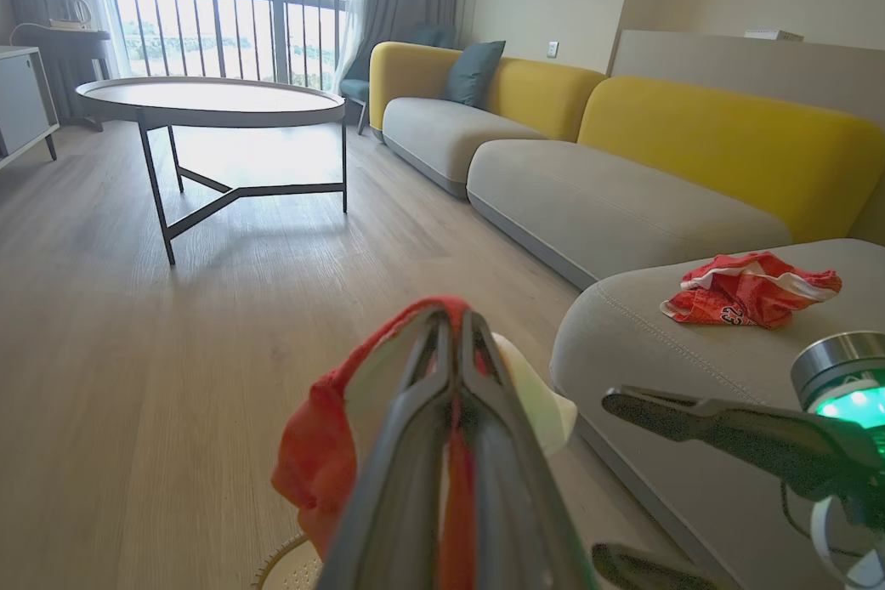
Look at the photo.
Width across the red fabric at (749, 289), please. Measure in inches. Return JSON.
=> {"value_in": 4.5}
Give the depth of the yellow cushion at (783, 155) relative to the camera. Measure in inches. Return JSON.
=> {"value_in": 51.3}
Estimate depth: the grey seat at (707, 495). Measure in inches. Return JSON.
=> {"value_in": 21.8}
